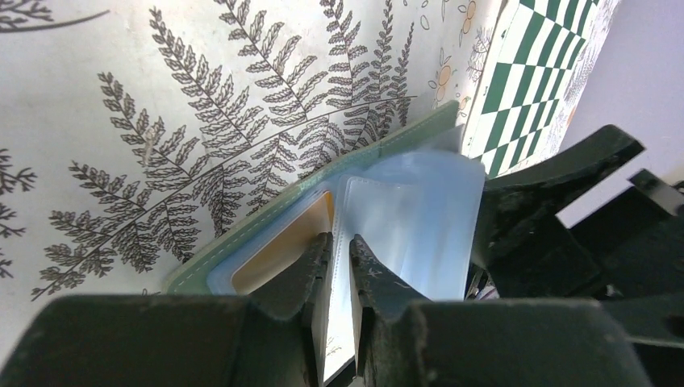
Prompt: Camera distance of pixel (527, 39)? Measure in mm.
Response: Pixel (527, 39) sits about 269mm away.

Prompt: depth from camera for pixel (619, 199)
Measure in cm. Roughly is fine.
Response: Pixel (619, 199) sits about 17cm away.

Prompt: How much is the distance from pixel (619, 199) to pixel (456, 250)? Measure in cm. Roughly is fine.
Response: 9cm or so.

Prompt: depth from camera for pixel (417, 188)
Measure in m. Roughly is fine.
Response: About 0.16m.

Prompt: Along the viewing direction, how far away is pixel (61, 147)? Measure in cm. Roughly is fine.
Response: Maybe 7cm.

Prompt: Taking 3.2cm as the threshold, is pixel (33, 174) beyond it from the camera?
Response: yes

